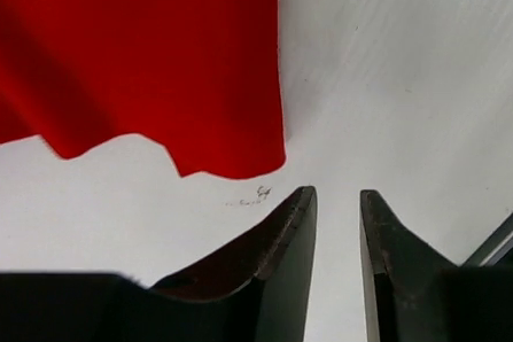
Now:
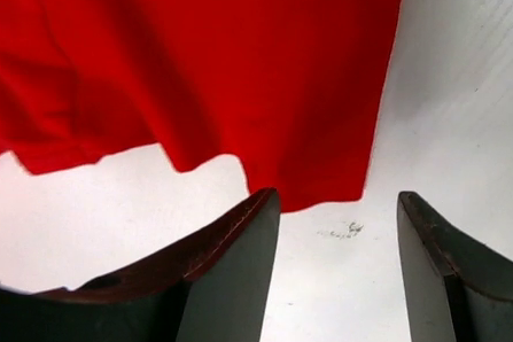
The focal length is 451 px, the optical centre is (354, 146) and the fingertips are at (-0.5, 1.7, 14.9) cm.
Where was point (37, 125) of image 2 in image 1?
out of view
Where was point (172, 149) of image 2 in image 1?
[54, 138]
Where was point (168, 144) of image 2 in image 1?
[48, 134]
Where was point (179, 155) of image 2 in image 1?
[63, 143]
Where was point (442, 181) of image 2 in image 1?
[341, 125]
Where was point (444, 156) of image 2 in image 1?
[339, 100]
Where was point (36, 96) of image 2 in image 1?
out of view
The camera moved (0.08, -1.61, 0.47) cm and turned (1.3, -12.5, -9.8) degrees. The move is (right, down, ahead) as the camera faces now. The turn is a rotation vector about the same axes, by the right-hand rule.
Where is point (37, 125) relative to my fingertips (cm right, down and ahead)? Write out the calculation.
In image 1: out of view, so can't triangulate
Depth ≈ 18.0 cm
Right of the camera ≈ -12.9 cm
Down from the camera ≈ -0.8 cm
Offset = (right, down, depth) - fingertips = (-12.9, -0.8, 18.0) - (-0.5, 1.7, 14.9) = (-12.4, -2.5, 3.1) cm
Between the fingers? no
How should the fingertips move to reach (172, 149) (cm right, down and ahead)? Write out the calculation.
In image 1: (54, 138)
Lens distortion: small
Without the rotation = (54, 138) rotated by (-1.3, 12.5, 9.8) degrees = (184, 111)
Disparity in y = 111 - 149 = -38 px
Pixels from centre = 111 - 146 = -35 px
Depth = (focal length × move down - pixels from centre × move ahead) / disparity = (451 × (-1.61) - (-35) × 0.47) / (-38) = (-726.11 - (-16.45)) / (-38) = -709.66 / (-38) = 18.7 cm
Right of the camera = (x - centre x) × depth / focal length = (172 - 354) × 18.7 / 451 = -7.5 cm
Down from the camera = (y - centre y) × depth / focal length = (149 - 146) × 18.7 / 451 = 0.1 cm
Offset = (right, down, depth) - fingertips = (-7.5, 0.1, 18.7) - (-0.5, 1.7, 14.9) = (-7.0, -1.6, 3.8) cm
Between the fingers? no
